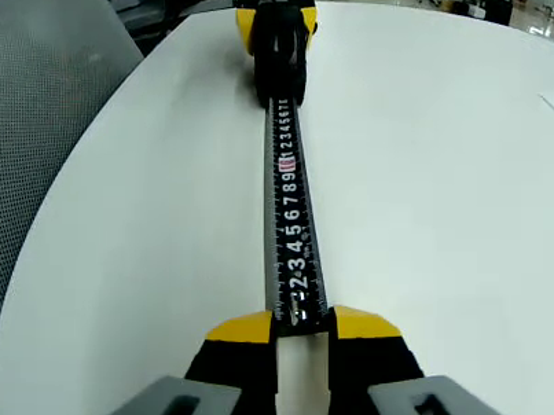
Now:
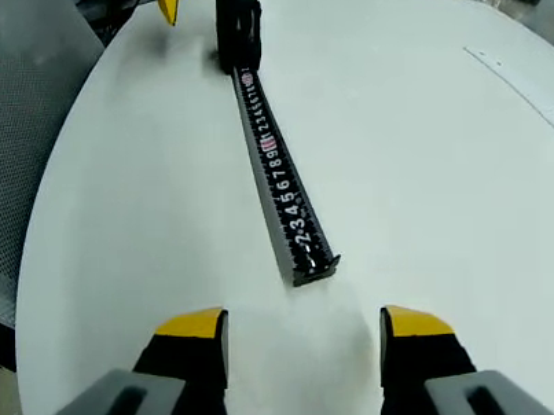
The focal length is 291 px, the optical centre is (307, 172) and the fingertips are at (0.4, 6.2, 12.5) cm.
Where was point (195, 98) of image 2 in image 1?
[226, 122]
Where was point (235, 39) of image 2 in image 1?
[274, 63]
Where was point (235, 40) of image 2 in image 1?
[273, 66]
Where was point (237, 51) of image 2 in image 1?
[274, 79]
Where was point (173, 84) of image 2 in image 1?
[206, 105]
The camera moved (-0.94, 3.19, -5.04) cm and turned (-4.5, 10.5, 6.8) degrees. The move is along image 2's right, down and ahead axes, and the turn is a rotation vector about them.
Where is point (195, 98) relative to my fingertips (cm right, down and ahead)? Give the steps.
In image 1: (226, 122)
Lens distortion: too large to triangulate
Depth by eye ≈ 26.3 cm
Right of the camera ≈ -10.9 cm
Down from the camera ≈ -7.3 cm
Offset = (right, down, depth) - fingertips = (-10.9, -7.3, 26.3) - (0.4, 6.2, 12.5) = (-11.3, -13.5, 13.8) cm
Would closing now pinch that exact spot? no
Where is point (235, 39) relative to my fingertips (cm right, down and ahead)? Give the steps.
In image 1: (274, 63)
Lens distortion: too large to triangulate
Depth by eye ≈ 26.5 cm
Right of the camera ≈ -7.2 cm
Down from the camera ≈ -13.5 cm
Offset = (right, down, depth) - fingertips = (-7.2, -13.5, 26.5) - (0.4, 6.2, 12.5) = (-7.6, -19.7, 14.0) cm
Would closing now pinch that exact spot? no
